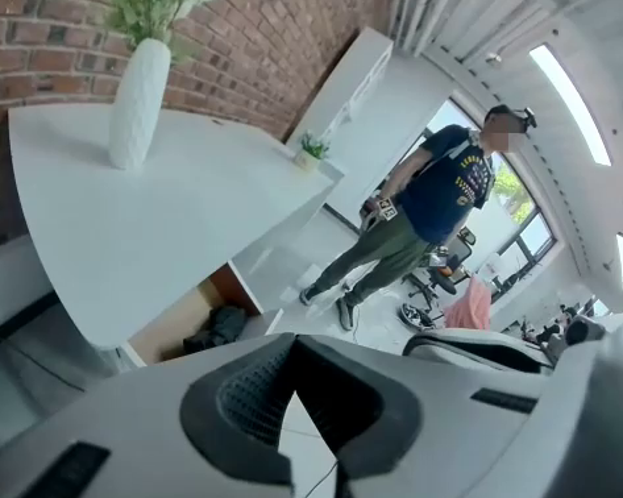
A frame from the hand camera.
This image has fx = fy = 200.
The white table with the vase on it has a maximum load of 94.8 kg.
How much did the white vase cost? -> I can't tell the vase's price from this photo.
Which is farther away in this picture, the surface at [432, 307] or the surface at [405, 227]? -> The surface at [432, 307]
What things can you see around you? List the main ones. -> White table, vase, small potted plant, open drawer, person, brick wall, windows
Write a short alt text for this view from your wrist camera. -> A tilted wide-angle view past a dark gripper shows a person standing in a bright room near a white table with a vase.
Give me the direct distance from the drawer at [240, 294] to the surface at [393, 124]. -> Approximately 2.937 m
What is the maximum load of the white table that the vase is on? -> The table's maximum load is 94.8 kg.
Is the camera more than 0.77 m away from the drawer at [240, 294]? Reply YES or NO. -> NO
